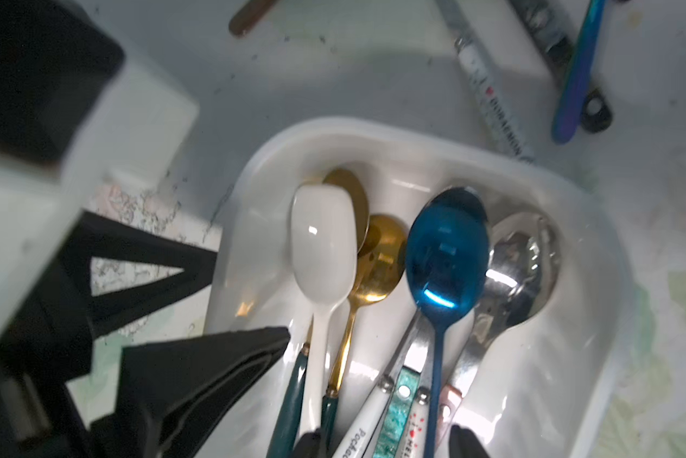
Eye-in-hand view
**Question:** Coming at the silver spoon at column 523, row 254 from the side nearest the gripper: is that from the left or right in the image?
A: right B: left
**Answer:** B

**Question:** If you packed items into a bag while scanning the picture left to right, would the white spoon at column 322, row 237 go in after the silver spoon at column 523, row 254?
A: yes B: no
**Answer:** B

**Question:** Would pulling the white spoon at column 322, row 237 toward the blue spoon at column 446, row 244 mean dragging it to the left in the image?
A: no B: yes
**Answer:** A

